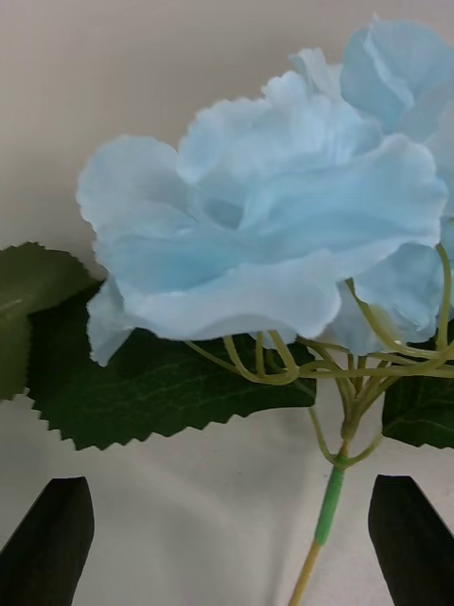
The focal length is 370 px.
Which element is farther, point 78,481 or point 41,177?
point 41,177

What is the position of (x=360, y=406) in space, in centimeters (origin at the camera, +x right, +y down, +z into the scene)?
(4.8, 3.5, 12.7)

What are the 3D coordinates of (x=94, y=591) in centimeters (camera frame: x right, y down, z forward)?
(-5.3, 11.9, 15.2)

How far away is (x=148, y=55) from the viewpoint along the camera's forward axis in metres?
0.17

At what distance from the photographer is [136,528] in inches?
5.93

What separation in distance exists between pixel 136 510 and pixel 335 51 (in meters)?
0.20

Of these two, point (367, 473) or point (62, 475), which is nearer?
point (367, 473)

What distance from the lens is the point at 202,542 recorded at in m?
0.14

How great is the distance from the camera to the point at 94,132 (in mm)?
168

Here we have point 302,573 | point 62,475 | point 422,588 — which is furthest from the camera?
point 62,475

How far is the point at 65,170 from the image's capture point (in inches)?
6.67

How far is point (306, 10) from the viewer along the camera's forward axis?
0.15 metres

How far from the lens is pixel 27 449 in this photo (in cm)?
16.2

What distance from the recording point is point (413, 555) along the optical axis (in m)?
0.08

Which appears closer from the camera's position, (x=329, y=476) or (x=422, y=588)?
(x=422, y=588)

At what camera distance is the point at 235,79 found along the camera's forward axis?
15.7 centimetres

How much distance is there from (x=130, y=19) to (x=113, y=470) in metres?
0.20

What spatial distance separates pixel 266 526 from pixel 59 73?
0.22 meters

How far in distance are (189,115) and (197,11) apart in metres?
0.05

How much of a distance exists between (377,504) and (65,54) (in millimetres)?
220

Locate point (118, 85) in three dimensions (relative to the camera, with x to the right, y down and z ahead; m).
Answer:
(-0.047, -0.100, 0.168)

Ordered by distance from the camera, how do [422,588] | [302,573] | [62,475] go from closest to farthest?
[422,588], [302,573], [62,475]
